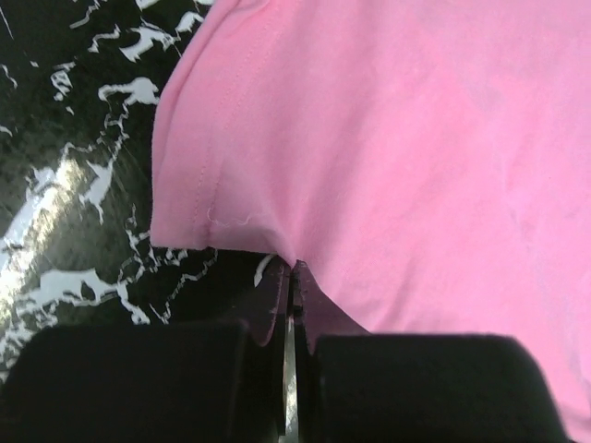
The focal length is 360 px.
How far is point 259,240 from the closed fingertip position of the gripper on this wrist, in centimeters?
2.0

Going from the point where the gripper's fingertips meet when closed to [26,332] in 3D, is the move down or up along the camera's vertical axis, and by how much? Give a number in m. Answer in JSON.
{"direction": "down", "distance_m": 0.020}

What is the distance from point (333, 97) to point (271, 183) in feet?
0.156

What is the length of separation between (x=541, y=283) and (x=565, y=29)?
150 millimetres

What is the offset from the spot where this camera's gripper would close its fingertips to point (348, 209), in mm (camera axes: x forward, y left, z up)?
(16, -26, 27)

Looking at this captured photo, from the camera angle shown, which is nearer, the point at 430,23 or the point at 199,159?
the point at 199,159

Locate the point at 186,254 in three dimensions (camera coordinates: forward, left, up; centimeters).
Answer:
(14.8, 4.5, -1.2)

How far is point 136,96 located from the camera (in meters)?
0.135

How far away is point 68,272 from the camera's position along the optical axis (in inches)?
5.19

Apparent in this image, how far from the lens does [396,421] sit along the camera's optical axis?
0.030m

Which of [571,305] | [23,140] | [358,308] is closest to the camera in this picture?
[23,140]

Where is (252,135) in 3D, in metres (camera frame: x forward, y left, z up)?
(0.149, 0.018, 0.037)

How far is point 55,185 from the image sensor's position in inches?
5.03

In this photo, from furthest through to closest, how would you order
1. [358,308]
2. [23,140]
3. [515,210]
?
[515,210] → [358,308] → [23,140]

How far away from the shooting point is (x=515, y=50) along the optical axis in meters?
0.194

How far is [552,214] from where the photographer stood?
216 mm

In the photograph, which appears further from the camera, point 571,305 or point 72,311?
point 571,305

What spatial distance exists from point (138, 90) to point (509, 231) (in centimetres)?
20.0

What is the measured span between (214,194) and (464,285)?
5.57 inches

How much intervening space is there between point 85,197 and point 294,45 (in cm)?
10.4

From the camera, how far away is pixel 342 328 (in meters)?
0.080

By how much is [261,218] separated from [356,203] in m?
0.045

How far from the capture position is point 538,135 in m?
0.204

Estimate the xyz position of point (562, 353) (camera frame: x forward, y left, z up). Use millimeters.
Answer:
(231, -173, -84)

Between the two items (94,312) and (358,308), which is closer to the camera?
(94,312)

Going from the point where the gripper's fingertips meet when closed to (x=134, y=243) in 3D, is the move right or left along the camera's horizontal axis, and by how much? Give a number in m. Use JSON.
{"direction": "left", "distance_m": 0.061}

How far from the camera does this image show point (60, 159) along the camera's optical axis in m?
0.128
